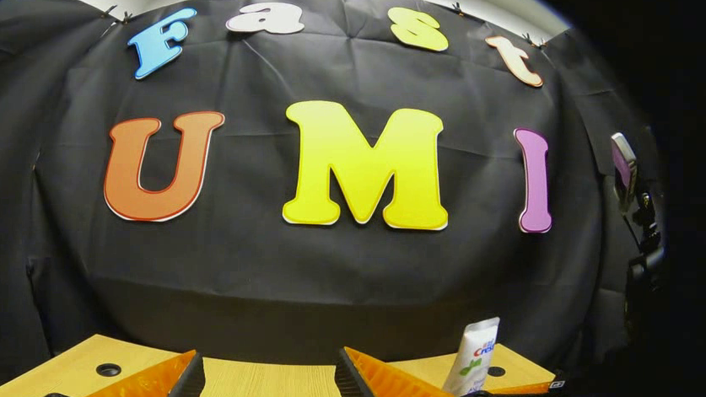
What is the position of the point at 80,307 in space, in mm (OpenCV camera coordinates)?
(-583, 252, 304)

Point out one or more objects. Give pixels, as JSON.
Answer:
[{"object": "tube", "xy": [472, 355]}, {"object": "stand", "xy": [623, 165]}]

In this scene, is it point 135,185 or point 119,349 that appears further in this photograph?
point 135,185

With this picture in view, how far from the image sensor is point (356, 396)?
0.09 metres

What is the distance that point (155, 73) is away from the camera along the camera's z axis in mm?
500

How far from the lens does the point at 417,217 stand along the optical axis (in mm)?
516

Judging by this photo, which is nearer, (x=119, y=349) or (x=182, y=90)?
(x=119, y=349)

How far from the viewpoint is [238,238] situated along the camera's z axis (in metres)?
0.43

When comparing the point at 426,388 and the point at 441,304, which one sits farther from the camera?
the point at 441,304

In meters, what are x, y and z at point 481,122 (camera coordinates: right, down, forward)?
(0.341, -0.228, 0.609)

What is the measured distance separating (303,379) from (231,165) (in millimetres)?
467

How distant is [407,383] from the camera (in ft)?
0.30

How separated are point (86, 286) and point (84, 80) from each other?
0.66 meters

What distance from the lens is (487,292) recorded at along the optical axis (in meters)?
0.53

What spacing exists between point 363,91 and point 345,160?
7.99 inches

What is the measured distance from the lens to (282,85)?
53.6cm

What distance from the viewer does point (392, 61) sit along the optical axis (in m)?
0.61

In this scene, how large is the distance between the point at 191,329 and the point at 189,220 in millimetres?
239
